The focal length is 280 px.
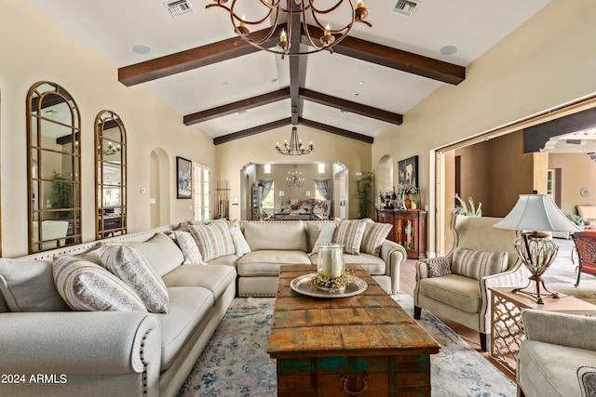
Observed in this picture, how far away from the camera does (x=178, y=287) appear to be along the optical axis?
2.32 meters

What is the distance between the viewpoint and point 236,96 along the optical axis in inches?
233

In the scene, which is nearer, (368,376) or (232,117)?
(368,376)

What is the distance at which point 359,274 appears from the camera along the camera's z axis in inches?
97.5

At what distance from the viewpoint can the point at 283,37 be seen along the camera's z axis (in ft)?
7.27

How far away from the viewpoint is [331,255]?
195 centimetres

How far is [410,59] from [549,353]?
3.68 metres

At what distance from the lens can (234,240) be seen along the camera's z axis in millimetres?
3771

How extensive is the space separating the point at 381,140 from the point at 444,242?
3.70 metres

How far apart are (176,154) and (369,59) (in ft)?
13.5

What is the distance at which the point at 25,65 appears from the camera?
2.47m

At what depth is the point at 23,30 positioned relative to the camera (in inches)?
96.7

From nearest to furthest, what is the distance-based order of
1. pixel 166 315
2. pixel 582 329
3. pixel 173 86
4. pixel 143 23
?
pixel 582 329 < pixel 166 315 < pixel 143 23 < pixel 173 86

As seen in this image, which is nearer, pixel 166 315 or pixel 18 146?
pixel 166 315

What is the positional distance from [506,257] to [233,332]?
2.48m

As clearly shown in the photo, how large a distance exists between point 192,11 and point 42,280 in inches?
115

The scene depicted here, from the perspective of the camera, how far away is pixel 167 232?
3.52 m

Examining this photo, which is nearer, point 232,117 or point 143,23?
point 143,23

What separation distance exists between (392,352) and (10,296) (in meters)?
1.89

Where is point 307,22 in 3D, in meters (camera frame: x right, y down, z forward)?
(0.13, -2.37, 3.81)

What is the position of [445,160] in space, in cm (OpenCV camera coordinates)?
(276, -71, 528)

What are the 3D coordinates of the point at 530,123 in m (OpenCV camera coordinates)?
(2.54, -0.82, 3.08)

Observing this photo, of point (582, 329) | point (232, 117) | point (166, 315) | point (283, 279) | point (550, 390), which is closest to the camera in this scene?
point (550, 390)
